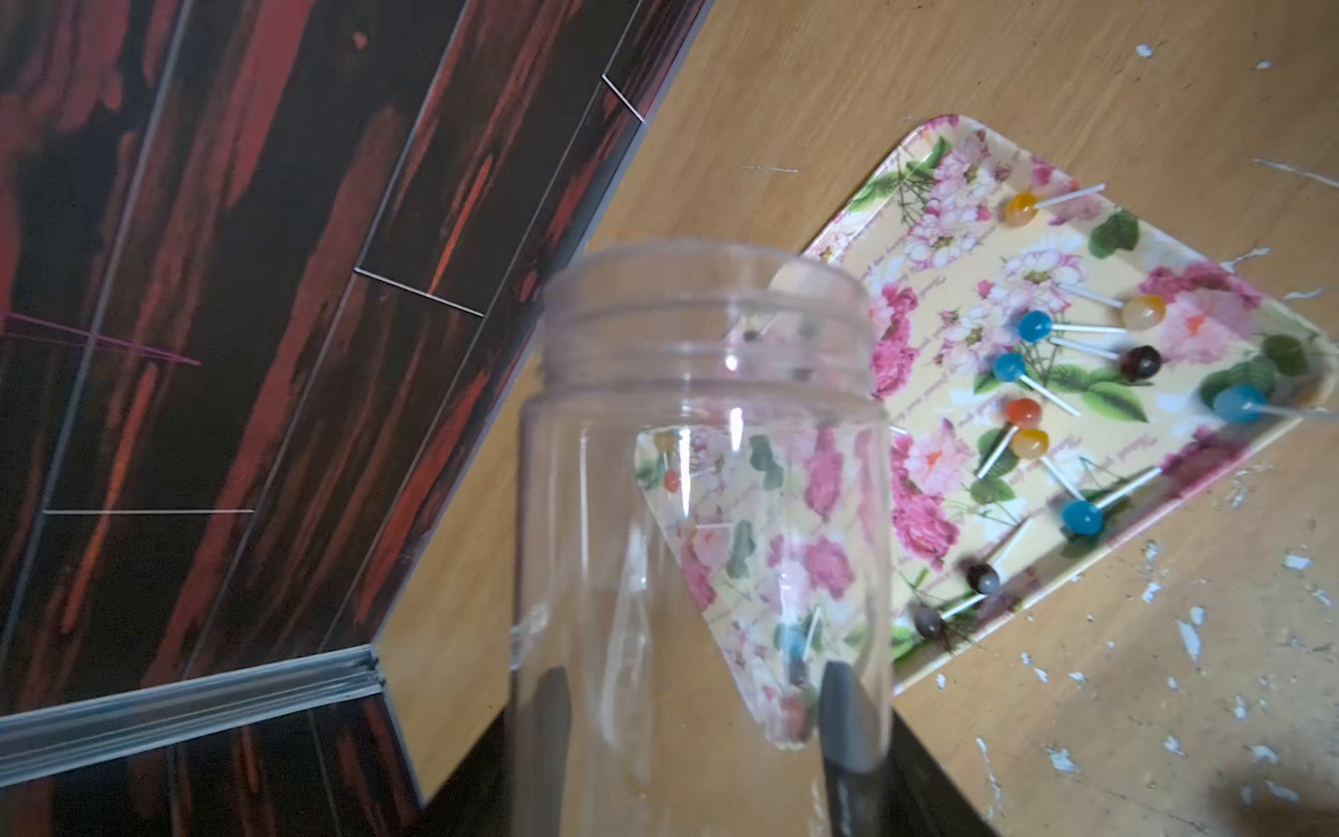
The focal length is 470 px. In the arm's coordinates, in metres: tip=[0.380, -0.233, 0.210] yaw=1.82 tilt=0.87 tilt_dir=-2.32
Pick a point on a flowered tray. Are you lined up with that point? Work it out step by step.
Flowered tray: at (955, 271)
Going straight down, the gripper lands at: (880, 595)
Gap right in the picture ≈ 0.055 m
Gap up in the picture ≈ 0.161 m
Picture right, in the arm's axes = (cos(yaw), sin(yaw)) = (cos(1.82), sin(1.82)) = (-0.247, 0.969)
Picture up, in the arm's axes = (-sin(yaw), cos(yaw)) = (-0.969, -0.247)
Move = gap right × picture right + gap up × picture up = 0.055 × (-0.247, 0.969) + 0.161 × (-0.969, -0.247) = (-0.170, 0.014) m
New position = tip + move = (0.380, -0.233) + (-0.170, 0.014) = (0.210, -0.219) m
Distance to move = √((-0.170)² + 0.014²) = 0.171 m
Lined up (within 0.02 m)? 0.171 ≥ 0.02, so no
